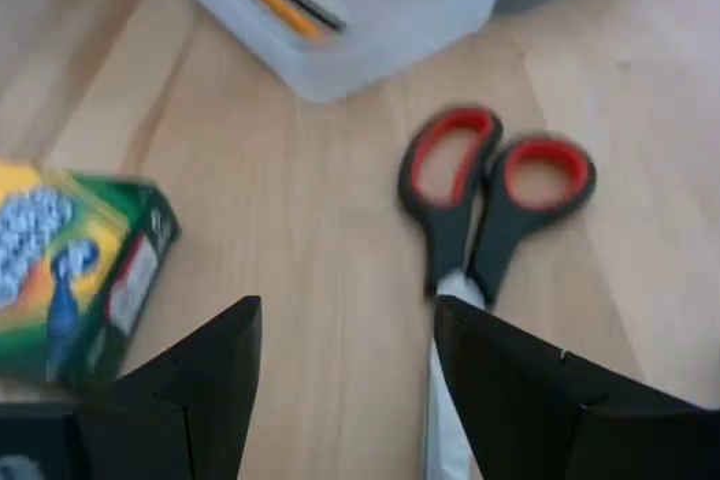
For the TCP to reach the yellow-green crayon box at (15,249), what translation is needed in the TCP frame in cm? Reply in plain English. Getting the fingertips onto the yellow-green crayon box requires moving 10.5 centimeters left, 0.1 centimeters up and 3.6 centimeters forward.
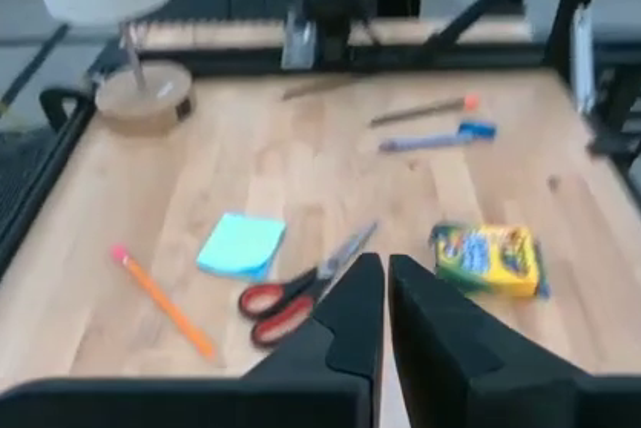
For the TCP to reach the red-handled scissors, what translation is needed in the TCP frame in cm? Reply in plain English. Getting the fingertips onto the red-handled scissors requires moving 7.3 centimeters left, 21.8 centimeters down and 32.8 centimeters forward.
